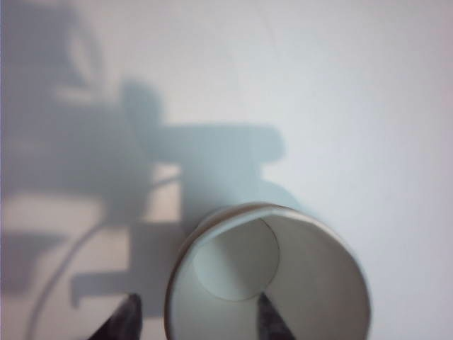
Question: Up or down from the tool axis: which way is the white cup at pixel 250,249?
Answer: down

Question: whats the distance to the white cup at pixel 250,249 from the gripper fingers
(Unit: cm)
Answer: 11.7 cm

